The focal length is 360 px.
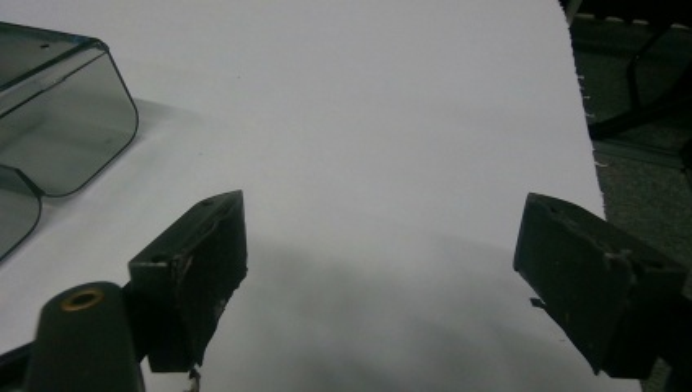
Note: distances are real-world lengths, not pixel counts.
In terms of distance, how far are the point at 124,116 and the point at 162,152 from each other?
24mm

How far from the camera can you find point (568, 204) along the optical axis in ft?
0.28

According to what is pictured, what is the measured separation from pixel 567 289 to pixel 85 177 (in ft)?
0.62

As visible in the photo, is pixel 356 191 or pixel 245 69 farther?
pixel 245 69

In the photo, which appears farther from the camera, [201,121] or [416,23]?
[416,23]

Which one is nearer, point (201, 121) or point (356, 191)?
point (356, 191)

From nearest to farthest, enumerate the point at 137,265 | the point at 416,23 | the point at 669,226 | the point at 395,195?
the point at 137,265 → the point at 395,195 → the point at 416,23 → the point at 669,226

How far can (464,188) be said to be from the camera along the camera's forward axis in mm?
166

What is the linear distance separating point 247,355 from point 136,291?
0.07 meters

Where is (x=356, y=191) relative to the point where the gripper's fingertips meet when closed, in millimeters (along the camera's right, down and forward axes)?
(-4, -8, 51)

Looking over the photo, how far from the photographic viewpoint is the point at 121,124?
0.570 ft

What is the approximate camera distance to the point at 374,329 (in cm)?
12.2

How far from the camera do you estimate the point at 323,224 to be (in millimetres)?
152

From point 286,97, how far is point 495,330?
0.17 m

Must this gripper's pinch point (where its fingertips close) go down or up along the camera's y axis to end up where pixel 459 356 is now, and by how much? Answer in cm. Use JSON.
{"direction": "down", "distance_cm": 4.7}

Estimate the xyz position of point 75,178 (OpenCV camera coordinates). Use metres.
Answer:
(-0.120, -0.007, 0.157)

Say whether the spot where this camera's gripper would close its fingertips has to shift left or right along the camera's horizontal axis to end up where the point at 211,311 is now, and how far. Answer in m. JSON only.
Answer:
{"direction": "left", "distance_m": 0.037}

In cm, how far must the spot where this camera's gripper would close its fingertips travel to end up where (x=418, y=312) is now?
4.2

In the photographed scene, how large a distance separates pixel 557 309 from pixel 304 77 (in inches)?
7.75

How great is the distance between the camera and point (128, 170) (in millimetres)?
172

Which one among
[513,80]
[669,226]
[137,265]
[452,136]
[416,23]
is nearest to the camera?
[137,265]

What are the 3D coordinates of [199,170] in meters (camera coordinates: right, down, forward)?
(-0.071, -0.012, 0.173)

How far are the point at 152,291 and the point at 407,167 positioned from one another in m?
0.13

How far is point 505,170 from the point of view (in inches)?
6.84

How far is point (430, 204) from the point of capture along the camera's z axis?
159mm

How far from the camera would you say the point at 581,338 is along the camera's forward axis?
0.07 meters

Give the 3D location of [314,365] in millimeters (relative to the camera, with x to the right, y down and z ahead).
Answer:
(-10, 55, 115)
